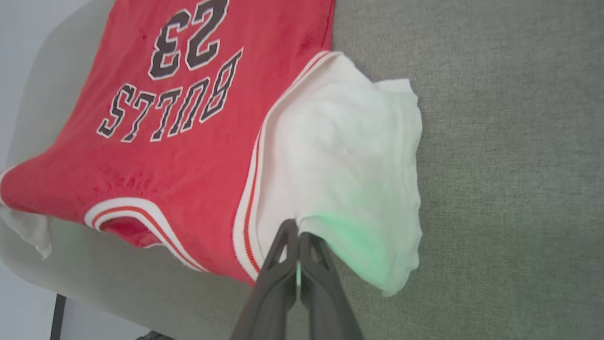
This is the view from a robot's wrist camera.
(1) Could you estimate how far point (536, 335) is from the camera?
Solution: ~0.141 m
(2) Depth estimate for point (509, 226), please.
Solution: ~0.153 m
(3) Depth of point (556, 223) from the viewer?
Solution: ~0.145 m
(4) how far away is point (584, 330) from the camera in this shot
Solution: ~0.133 m
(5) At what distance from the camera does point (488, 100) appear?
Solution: ~0.165 m
